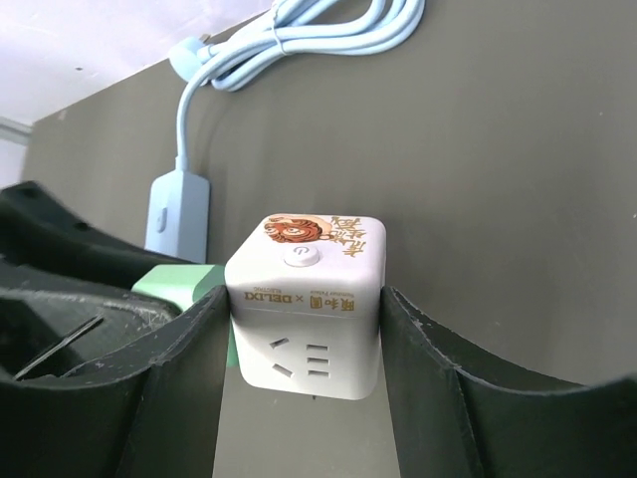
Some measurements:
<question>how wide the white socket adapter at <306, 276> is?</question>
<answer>2.0 inches</answer>
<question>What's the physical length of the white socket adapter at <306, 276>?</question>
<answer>2.8 inches</answer>
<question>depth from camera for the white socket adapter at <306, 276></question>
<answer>5.0 inches</answer>
